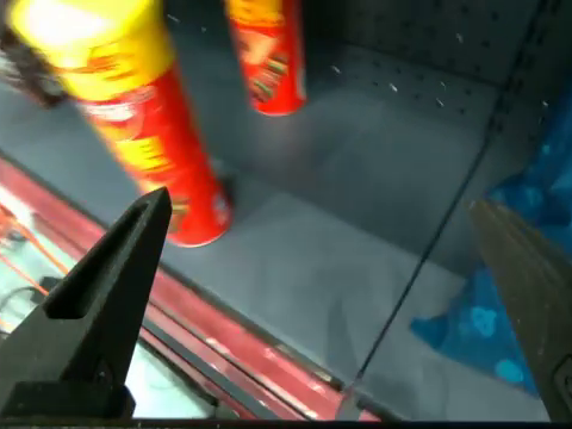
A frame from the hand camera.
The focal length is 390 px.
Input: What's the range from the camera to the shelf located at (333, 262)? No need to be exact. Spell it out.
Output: three hundred thirty-seven millimetres
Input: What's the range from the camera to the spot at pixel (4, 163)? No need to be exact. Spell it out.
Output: four hundred fifty-eight millimetres
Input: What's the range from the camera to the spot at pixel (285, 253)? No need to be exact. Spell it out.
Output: three hundred forty-seven millimetres
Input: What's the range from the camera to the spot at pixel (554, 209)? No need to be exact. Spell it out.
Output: two hundred twenty-two millimetres
